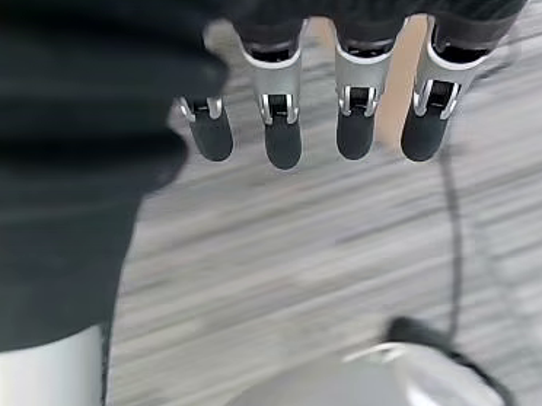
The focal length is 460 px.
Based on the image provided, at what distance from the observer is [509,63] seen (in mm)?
757

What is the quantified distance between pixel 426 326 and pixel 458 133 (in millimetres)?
299

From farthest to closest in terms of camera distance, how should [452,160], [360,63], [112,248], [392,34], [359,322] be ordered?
[452,160]
[359,322]
[360,63]
[392,34]
[112,248]

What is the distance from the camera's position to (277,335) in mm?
604

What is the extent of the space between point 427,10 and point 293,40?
5.6 cm

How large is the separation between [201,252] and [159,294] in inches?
3.27

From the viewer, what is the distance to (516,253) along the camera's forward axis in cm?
64.3

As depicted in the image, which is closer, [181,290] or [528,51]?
[181,290]

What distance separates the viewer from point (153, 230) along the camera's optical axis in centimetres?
66.1

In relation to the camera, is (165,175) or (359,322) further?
(359,322)

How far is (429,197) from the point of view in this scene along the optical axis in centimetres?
67.6

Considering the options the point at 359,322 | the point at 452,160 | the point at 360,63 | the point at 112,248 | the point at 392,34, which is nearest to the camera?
the point at 112,248

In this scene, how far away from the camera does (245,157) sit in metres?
0.70

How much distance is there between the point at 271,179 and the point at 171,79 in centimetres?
62.4

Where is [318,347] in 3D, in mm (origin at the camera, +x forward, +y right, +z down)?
(598, 63, 193)

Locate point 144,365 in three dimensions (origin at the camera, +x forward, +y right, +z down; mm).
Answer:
(589, -168, 217)

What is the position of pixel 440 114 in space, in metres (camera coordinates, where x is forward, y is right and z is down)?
(0.157, 0.056, -0.029)

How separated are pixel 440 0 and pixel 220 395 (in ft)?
1.89

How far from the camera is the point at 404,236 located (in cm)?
65.4

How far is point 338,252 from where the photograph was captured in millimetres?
647

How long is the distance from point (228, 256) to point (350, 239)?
17.6cm

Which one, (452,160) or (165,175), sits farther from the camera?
(452,160)

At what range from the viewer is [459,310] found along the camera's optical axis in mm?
615
